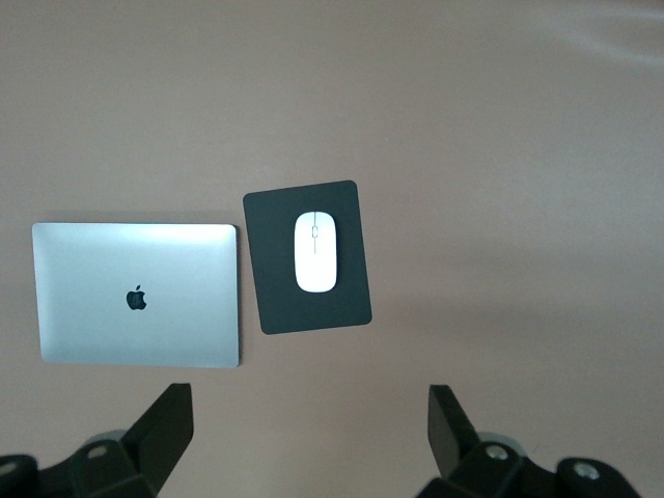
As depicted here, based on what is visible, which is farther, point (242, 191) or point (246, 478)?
point (246, 478)

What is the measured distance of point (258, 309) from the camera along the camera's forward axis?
23.19 inches

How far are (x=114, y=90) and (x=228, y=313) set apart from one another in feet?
1.171

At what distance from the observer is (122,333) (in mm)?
592

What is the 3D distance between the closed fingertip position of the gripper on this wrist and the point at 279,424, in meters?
0.488

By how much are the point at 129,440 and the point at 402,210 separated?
0.495 metres

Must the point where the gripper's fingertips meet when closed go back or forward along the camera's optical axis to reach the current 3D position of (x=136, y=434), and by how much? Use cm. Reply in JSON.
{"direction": "back", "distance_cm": 4.9}

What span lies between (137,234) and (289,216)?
0.222 meters

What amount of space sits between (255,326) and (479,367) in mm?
335

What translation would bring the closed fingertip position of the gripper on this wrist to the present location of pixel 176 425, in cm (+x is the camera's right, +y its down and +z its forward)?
(-4.4, -0.3, -2.8)

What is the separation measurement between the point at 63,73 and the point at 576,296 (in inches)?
31.47

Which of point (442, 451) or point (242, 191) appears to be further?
point (242, 191)

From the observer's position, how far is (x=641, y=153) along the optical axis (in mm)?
554

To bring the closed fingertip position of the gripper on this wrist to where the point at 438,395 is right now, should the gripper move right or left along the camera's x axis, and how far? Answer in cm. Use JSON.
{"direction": "right", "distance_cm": 4.7}

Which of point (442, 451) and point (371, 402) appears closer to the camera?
point (442, 451)

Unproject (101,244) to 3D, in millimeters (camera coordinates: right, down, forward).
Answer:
(-340, -13, 579)

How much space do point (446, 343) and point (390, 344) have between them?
8.2cm

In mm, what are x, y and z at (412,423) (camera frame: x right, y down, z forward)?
(115, 255, 599)

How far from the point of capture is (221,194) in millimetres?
576

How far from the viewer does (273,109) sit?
1.848 ft

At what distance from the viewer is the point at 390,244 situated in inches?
22.66

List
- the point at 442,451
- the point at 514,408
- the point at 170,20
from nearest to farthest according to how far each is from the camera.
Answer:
the point at 442,451 → the point at 170,20 → the point at 514,408

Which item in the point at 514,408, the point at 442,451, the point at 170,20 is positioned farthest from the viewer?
the point at 514,408

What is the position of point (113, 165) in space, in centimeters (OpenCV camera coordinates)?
(-32.0, -12.7, 57.7)

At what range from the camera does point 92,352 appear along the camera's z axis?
59.8cm

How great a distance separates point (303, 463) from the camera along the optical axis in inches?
24.01

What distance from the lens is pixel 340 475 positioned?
610 millimetres
